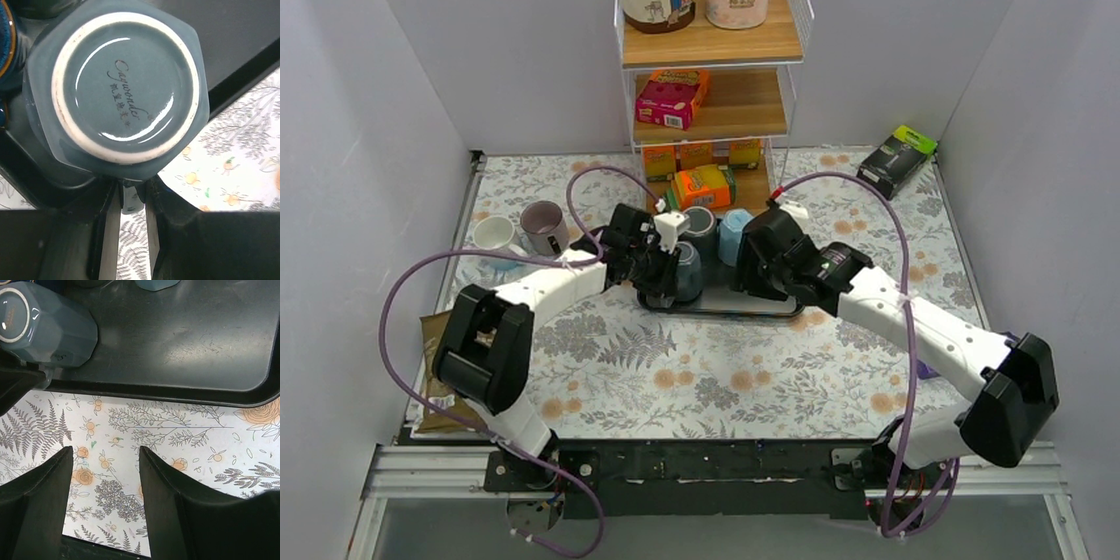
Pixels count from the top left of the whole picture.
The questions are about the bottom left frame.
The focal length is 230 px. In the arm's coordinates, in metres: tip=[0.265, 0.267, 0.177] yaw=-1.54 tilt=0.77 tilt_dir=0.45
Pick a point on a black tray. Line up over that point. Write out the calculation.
Black tray: at (183, 338)
Going straight down, the gripper lands at: (153, 415)
Error right in the image: about 0.033 m
Error up in the image: about 0.093 m
Image right, in the arm's axes = (cos(yaw), sin(yaw)) = (cos(-1.54), sin(-1.54)) = (0.031, -1.000)
Image up, in the arm's axes = (-sin(yaw), cos(yaw)) = (1.000, 0.031)
Move = error right * image right + error up * image up = 0.033 * (0.031, -1.000) + 0.093 * (1.000, 0.031) = (0.094, -0.030) m
Target = tip + move = (0.265, 0.267) + (0.094, -0.030) = (0.359, 0.237) m
Distance to move = sqrt(0.094^2 + (-0.030)^2) = 0.099 m
Lined up before moving (within 0.02 m)? 0.099 >= 0.02, so no
